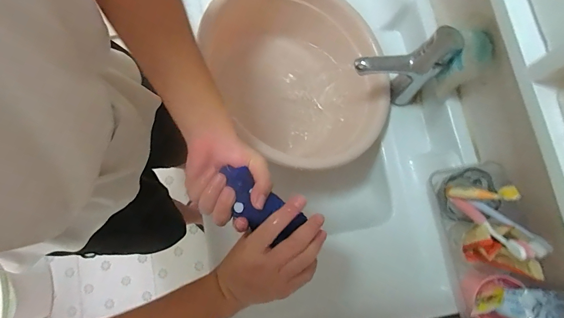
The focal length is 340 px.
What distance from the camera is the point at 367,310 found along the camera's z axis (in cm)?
55.9

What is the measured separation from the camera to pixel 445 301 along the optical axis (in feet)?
1.787

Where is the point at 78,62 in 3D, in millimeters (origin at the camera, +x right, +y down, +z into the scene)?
(-223, -106, 368)

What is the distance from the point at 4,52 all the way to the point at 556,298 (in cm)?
62.3

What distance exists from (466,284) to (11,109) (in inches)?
22.06

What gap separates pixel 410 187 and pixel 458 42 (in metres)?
0.263

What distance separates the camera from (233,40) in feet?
2.388

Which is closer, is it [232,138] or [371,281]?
[232,138]

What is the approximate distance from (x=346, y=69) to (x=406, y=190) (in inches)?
10.98

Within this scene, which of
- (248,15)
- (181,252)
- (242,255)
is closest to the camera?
(242,255)

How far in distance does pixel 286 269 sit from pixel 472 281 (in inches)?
11.24

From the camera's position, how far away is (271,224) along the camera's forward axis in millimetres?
372

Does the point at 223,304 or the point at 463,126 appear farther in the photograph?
the point at 463,126

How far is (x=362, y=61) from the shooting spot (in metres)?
0.534

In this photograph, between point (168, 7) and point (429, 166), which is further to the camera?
point (429, 166)

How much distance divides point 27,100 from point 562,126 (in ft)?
1.444

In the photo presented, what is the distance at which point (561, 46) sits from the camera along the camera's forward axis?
0.848 feet

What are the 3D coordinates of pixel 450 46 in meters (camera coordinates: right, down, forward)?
(0.240, -0.161, 0.477)

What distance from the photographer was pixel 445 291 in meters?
0.550

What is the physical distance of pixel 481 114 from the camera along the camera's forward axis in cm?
53.0

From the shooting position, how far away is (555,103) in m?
0.276

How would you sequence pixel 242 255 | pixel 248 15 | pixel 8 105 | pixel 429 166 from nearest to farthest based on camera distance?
pixel 8 105
pixel 242 255
pixel 429 166
pixel 248 15

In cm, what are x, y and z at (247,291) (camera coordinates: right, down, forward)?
(-4.0, 15.3, 38.8)
